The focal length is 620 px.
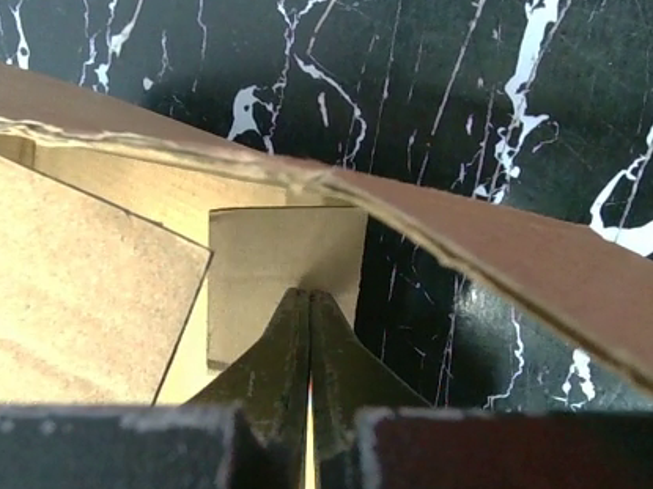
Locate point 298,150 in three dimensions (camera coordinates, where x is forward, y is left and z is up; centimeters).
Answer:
(21.4, 1.0, 3.3)

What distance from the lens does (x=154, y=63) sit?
0.820ft

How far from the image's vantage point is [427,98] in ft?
0.604

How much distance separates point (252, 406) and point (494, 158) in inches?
4.70

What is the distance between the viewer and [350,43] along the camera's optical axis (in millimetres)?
196

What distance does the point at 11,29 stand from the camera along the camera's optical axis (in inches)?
12.10

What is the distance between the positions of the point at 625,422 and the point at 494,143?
0.487 ft

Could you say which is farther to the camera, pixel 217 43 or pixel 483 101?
pixel 217 43

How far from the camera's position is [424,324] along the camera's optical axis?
7.72 inches

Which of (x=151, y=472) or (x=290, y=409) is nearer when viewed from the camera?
(x=151, y=472)

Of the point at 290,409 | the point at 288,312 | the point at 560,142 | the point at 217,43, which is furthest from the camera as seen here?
the point at 217,43

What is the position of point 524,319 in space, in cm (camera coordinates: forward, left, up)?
(17.7, -5.6, -2.1)

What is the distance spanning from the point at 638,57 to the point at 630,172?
2.8cm

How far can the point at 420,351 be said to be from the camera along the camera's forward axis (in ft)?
0.649

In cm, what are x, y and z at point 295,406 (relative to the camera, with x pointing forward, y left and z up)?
(8.3, 0.4, -2.2)

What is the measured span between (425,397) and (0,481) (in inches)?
7.03

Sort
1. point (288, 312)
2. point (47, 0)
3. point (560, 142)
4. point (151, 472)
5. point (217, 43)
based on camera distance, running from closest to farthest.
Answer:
point (151, 472), point (288, 312), point (560, 142), point (217, 43), point (47, 0)

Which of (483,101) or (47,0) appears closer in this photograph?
(483,101)

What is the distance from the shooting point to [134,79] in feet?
0.847

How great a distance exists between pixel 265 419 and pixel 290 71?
0.158m

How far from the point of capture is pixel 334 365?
0.096 meters

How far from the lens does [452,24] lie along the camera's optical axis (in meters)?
0.176
